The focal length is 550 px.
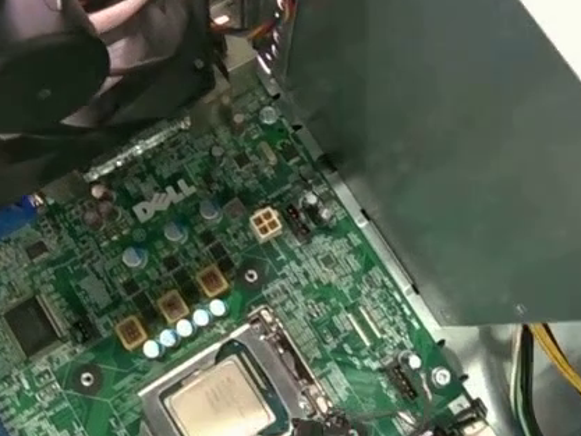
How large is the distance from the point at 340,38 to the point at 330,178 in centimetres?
8.3

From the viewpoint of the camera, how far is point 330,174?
250 millimetres

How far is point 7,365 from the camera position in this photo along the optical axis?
8.32 inches

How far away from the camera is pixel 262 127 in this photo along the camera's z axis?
24.2 centimetres

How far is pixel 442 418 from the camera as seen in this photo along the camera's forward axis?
221 millimetres

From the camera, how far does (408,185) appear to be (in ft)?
0.63

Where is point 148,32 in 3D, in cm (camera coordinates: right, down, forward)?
(-4.4, -5.8, 17.2)

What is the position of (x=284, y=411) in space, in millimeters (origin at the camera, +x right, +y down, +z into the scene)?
(-2, 75, 213)

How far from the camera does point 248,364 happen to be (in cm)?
21.6

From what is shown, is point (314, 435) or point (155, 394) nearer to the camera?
point (314, 435)

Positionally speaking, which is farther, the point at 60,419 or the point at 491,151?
the point at 60,419

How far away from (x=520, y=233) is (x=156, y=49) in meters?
0.12

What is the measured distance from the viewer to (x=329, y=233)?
23.5cm

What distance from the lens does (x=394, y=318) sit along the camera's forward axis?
230 mm

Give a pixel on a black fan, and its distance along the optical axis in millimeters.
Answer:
[25,52], 122 millimeters

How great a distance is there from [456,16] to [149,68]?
0.307 feet

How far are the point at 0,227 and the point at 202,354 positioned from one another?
95mm

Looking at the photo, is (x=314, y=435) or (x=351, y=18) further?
(x=351, y=18)
